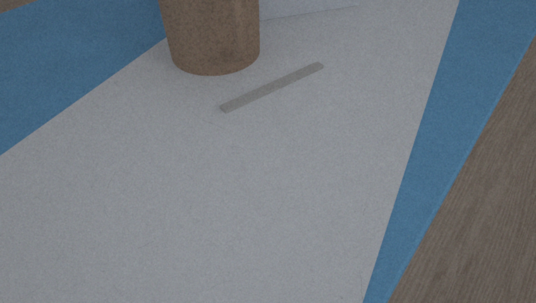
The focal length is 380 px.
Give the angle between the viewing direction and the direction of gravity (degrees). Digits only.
46
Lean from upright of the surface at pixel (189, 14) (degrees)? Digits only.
1
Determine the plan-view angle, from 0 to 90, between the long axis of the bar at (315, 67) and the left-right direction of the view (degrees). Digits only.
37
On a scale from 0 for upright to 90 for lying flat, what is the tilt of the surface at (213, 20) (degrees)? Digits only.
1
